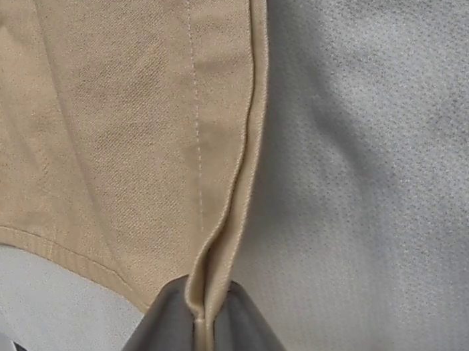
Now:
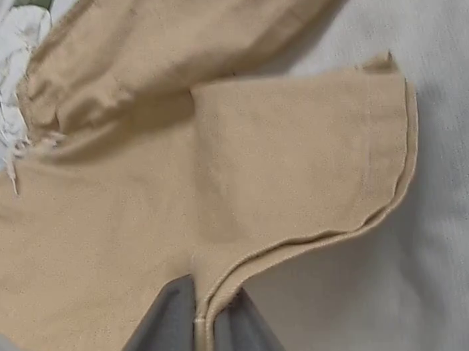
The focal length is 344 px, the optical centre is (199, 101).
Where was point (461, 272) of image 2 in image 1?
[419, 108]
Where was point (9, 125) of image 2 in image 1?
out of view
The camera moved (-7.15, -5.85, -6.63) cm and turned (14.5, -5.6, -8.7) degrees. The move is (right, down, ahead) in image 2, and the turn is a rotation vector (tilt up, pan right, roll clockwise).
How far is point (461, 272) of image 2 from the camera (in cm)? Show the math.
Same point in image 1: (419, 108)
Lens distortion: too large to triangulate
Estimated depth ~ 14.7 cm
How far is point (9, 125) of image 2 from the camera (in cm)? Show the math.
Same point in image 1: out of view, so can't triangulate
Estimated depth ~ 52.2 cm
